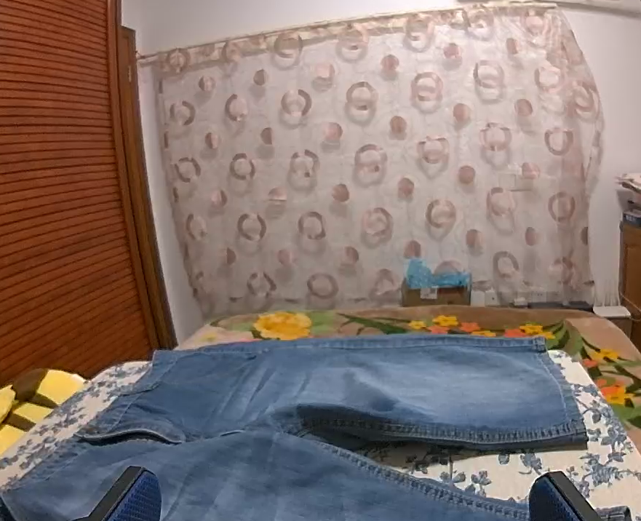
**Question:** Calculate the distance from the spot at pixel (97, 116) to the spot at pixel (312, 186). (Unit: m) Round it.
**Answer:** 1.21 meters

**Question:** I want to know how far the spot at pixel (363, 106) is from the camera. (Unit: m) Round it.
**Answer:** 2.16 meters

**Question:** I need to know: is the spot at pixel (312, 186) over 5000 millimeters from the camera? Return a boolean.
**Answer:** False

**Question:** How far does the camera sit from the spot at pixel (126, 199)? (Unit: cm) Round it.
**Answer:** 143 centimeters

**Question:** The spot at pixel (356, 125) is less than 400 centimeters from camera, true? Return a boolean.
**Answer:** True

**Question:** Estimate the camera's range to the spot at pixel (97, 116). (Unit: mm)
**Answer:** 1283 millimeters

